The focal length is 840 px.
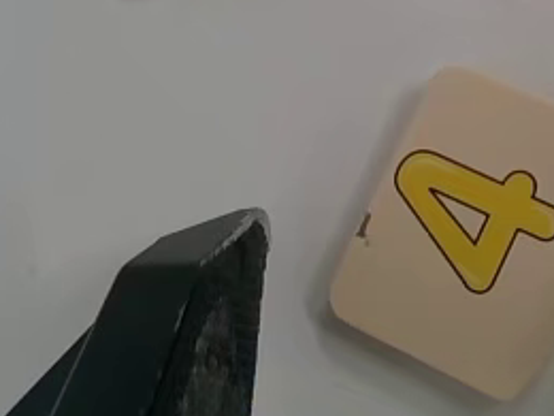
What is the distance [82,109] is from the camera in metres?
0.115

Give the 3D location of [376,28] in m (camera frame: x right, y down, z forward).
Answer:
(0.013, -0.024, 0.110)

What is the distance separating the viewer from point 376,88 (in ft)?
0.354

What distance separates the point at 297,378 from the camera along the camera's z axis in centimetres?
10.3

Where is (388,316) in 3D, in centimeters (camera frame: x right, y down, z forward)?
(1.3, 1.3, 10.1)

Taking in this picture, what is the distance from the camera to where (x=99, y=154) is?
0.372 ft

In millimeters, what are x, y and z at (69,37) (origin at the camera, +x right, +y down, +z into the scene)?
(-28, -23, 117)

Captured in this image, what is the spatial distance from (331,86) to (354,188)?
0.014m

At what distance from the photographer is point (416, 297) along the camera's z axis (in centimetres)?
10.0

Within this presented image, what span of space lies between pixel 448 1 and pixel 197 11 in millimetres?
34

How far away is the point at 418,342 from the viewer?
0.100 metres

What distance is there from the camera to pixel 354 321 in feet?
0.333

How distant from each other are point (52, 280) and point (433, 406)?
0.050 m

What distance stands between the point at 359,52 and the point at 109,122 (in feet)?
0.112

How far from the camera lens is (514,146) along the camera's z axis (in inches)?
3.95

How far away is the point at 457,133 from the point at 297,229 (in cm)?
2.3

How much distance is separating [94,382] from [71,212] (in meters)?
0.051

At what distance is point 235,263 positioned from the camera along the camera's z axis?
83 millimetres
